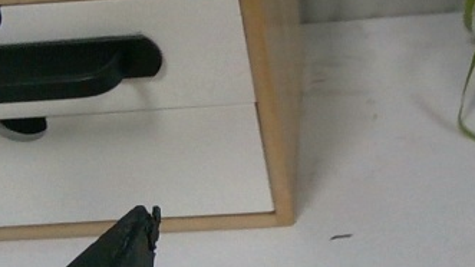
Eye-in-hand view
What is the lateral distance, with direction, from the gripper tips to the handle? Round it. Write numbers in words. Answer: nineteen centimetres left
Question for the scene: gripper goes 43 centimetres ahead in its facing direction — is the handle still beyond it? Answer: no
